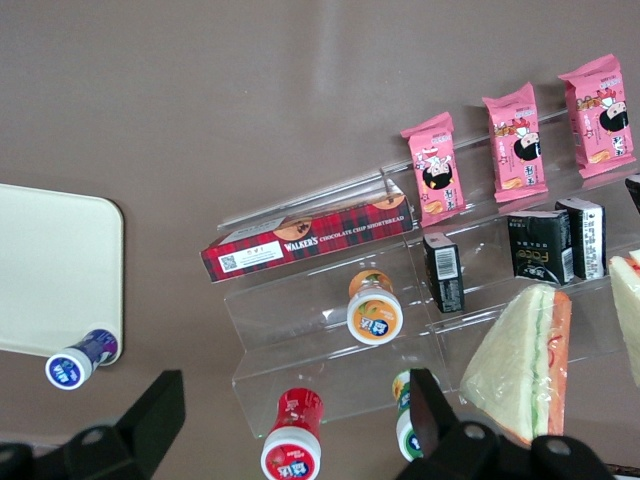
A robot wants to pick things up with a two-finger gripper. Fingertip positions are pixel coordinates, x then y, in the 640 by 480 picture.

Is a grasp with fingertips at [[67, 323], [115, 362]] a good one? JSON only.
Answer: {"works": false, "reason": "slips"}

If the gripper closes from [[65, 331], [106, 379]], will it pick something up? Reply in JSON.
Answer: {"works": true}

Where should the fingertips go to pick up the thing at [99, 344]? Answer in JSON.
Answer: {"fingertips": [[62, 340], [98, 379]]}

